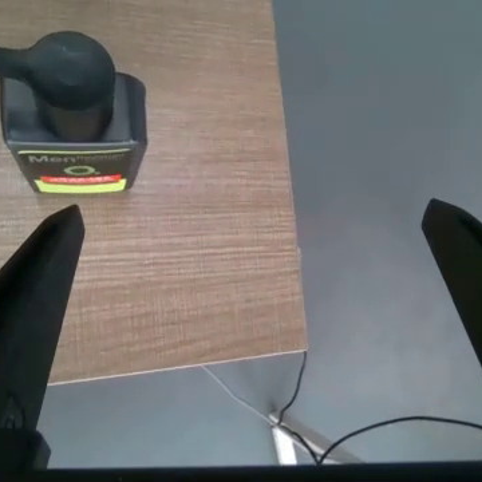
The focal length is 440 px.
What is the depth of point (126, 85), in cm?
20.4
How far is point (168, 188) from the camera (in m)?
0.305
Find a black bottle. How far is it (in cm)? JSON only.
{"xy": [74, 105], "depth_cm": 16.5}
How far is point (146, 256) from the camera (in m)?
0.296
